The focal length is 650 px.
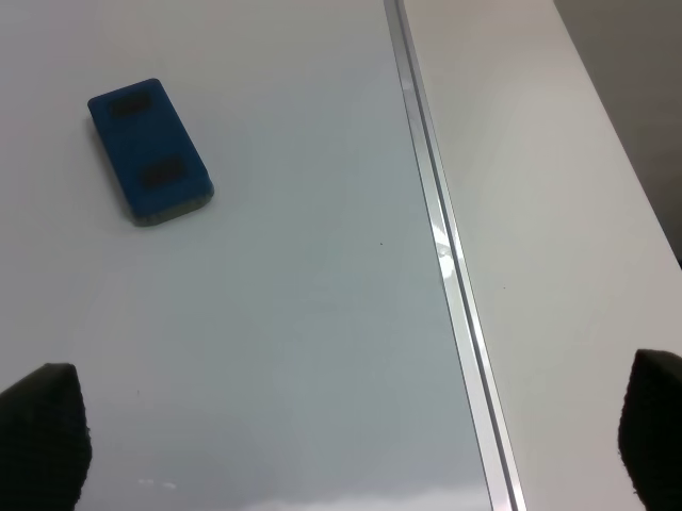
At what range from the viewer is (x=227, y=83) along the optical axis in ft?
1.731

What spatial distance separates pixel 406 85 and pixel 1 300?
0.340 meters

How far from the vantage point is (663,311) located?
16.40 inches

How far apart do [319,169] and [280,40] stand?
15.5 cm

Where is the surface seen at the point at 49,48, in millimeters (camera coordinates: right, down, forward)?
(-244, -173, 544)

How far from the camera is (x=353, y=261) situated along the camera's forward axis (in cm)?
42.7

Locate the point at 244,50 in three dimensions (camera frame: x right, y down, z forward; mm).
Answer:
(-84, -175, 554)

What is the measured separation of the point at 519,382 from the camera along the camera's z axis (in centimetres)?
38.0

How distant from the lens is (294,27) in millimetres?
576

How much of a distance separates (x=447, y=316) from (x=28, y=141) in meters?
0.328

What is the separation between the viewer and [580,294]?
0.421 meters

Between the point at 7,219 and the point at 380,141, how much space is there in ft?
0.872

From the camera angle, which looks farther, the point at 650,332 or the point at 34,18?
the point at 34,18

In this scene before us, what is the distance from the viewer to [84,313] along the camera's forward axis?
39.4cm

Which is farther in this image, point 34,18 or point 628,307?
point 34,18

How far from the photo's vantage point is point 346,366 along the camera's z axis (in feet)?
1.247

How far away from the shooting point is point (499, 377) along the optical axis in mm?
381

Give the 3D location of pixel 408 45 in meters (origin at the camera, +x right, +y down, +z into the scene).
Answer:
(0.057, -0.184, 0.568)

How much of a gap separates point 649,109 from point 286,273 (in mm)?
686

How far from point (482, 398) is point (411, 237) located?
0.396 feet

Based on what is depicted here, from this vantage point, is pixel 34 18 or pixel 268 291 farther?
pixel 34 18
